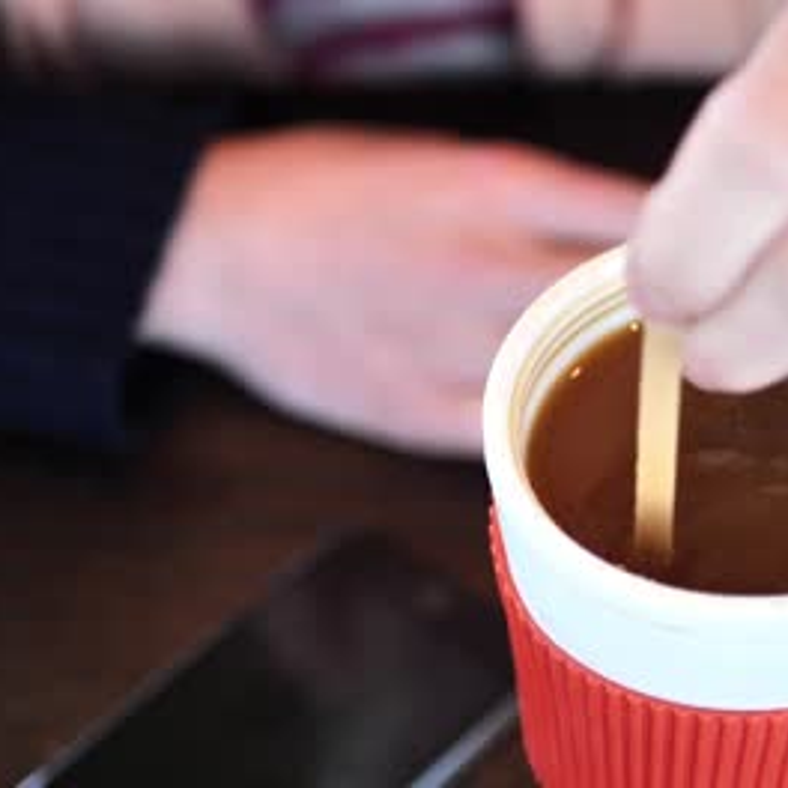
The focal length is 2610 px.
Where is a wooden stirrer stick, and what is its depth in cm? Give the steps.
Position in the image: (658, 443)
Opposite edges: (652, 559), (661, 329)
Span in pixels = √((661 − 652)² + (559 − 329)²) = 230 px
Actual span ≈ 3.9 cm
Distance = focal length × actual span / span in pixels = 2610 × 3.9 / 230 = 44.3 cm
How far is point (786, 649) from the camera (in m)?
0.42
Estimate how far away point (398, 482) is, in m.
0.59
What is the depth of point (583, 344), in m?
0.47
